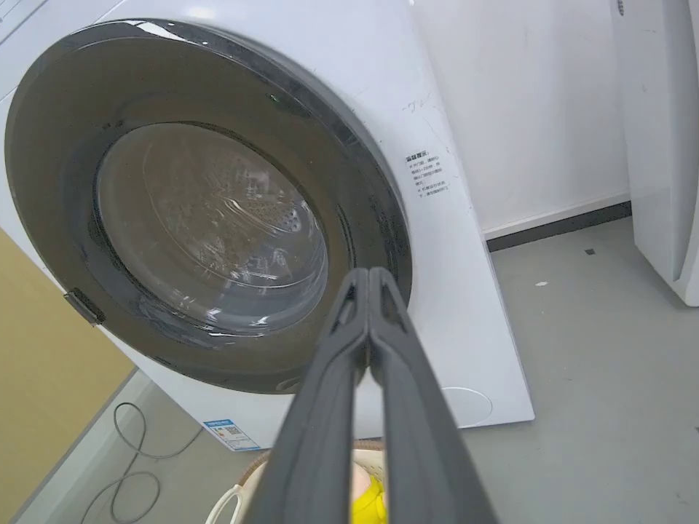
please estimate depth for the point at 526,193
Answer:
Approximately 84.9 cm
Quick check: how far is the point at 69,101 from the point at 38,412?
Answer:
Approximately 97.3 cm
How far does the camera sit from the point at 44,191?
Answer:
Approximately 41.9 cm
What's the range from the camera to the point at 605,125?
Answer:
Approximately 72.8 cm
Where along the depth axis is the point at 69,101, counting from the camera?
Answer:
Approximately 34.5 cm
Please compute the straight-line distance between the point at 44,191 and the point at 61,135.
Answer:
Approximately 8.9 cm
